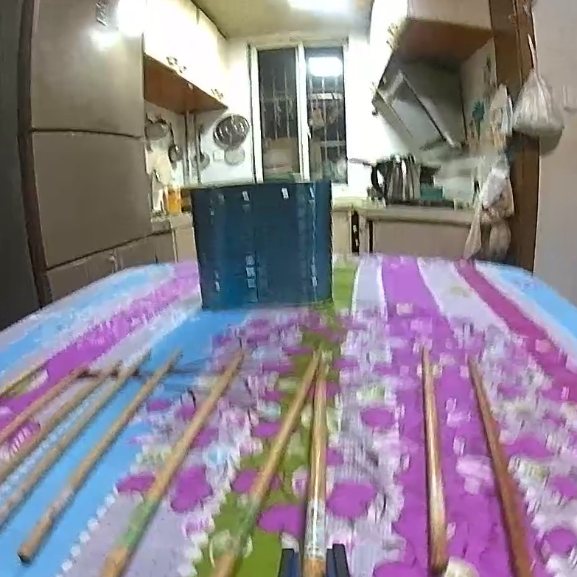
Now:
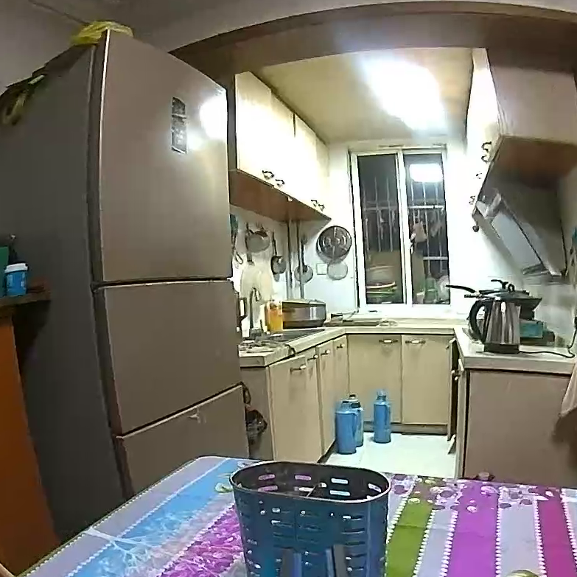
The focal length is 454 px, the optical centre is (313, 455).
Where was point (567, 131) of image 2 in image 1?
[473, 17]
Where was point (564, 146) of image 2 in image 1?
[469, 29]
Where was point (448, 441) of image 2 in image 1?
hidden
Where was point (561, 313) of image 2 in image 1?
[460, 183]
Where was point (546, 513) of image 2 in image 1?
[465, 273]
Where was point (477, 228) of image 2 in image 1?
[377, 112]
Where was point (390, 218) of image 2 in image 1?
[287, 108]
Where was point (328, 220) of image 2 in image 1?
[226, 109]
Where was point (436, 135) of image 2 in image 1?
[339, 28]
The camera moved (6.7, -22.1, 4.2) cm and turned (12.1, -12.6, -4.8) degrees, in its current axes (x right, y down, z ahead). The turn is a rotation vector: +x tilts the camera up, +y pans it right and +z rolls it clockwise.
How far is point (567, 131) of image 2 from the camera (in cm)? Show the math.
Same point in image 1: (473, 17)
Lens distortion: too large to triangulate
Depth ≈ 117.4 cm
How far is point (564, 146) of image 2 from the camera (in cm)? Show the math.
Same point in image 1: (469, 29)
Lens distortion: too large to triangulate
Depth ≈ 123.5 cm
